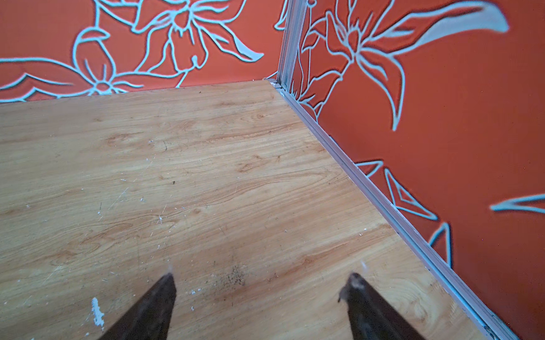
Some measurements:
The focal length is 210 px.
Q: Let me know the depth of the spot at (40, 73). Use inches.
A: Roughly 15.3 in.
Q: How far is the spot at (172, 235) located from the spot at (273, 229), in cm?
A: Approximately 13.1 cm.
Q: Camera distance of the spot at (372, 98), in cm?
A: Its depth is about 40.6 cm.
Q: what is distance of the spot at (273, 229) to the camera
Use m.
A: About 0.291 m from the camera.
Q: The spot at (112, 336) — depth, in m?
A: Maybe 0.061 m.
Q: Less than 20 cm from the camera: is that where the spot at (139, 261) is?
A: No.
